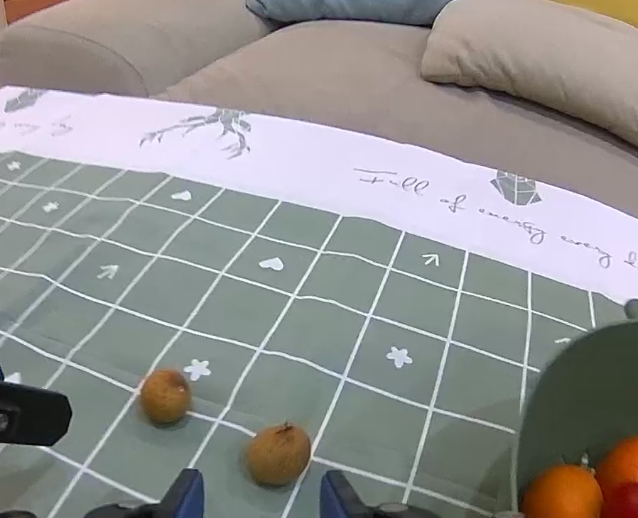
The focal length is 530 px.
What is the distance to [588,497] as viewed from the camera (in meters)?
0.181

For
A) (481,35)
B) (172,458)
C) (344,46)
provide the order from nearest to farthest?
(172,458) → (481,35) → (344,46)

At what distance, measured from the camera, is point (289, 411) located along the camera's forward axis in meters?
0.249

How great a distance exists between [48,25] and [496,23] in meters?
0.608

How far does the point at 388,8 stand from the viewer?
2.861 ft

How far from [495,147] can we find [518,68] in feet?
0.454

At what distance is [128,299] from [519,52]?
0.529m

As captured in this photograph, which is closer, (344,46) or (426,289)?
(426,289)

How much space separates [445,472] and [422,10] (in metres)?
0.850

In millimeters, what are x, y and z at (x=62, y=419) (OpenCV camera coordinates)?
(-81, 49, 148)

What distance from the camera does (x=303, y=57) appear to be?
693 mm

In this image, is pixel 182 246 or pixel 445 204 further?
pixel 445 204

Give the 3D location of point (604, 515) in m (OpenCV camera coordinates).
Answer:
(0.121, 0.098, 0.177)

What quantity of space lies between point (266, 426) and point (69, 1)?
31.65 inches

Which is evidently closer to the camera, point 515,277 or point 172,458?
point 172,458

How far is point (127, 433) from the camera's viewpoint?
23.1 centimetres

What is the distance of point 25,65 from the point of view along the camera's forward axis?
0.646 meters

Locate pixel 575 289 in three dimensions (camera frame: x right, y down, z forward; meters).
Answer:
(0.184, 0.015, 0.350)

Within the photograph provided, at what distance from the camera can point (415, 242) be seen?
37.3 cm

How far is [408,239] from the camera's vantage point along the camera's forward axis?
0.374m

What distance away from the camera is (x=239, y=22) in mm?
841

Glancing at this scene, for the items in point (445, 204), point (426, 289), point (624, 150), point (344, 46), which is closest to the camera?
point (426, 289)

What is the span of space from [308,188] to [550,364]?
27.4 centimetres
